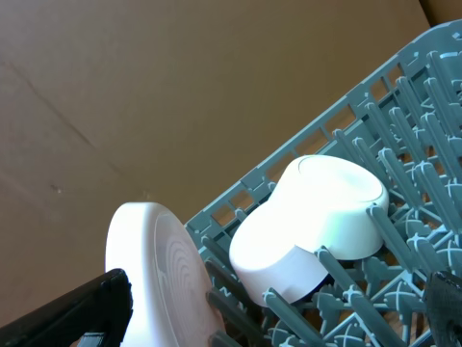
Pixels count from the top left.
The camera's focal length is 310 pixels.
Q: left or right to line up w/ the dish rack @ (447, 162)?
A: right
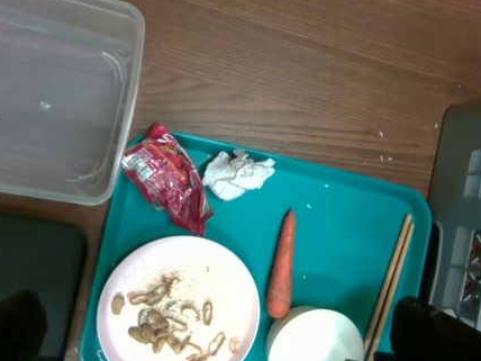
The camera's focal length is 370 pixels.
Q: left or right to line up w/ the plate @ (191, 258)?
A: left
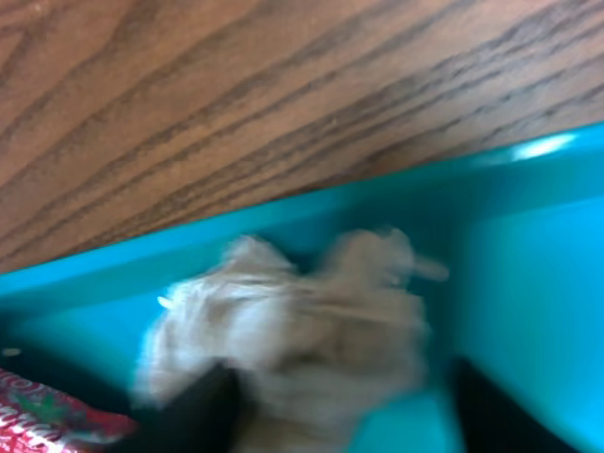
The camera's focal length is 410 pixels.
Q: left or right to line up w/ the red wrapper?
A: left
